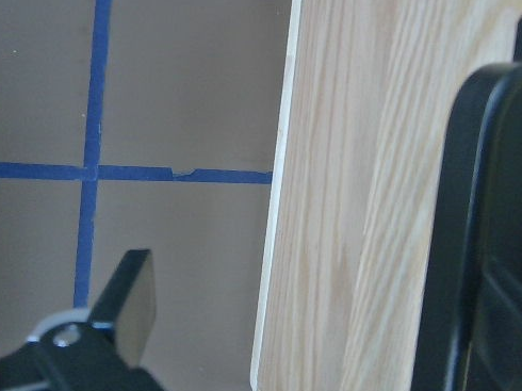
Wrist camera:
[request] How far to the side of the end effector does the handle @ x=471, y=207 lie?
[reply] 4.2 cm right
